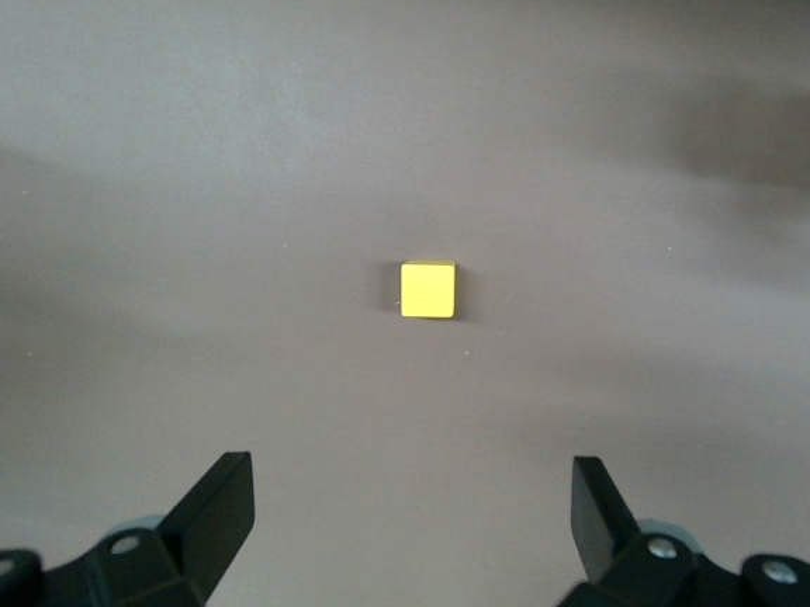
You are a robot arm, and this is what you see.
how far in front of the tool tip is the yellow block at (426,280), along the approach 378 mm.
